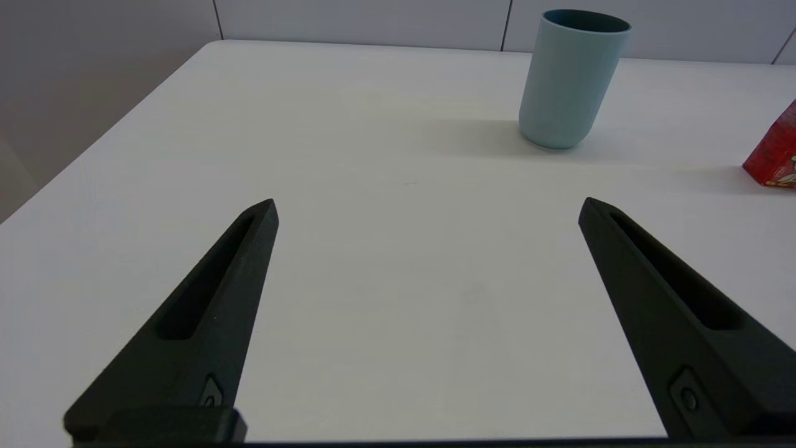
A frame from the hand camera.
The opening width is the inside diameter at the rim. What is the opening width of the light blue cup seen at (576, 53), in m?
0.07 m.
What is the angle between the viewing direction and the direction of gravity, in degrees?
49°.
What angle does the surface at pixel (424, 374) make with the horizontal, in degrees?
0°.
